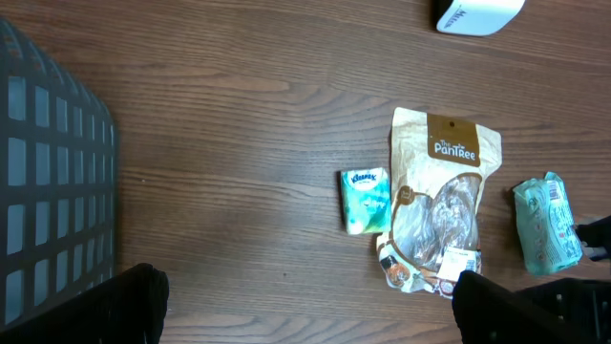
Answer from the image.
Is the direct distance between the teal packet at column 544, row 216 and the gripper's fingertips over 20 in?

No

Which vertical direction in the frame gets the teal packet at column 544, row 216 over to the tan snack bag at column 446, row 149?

Up

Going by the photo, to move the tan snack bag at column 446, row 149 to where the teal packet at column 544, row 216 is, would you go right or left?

Right

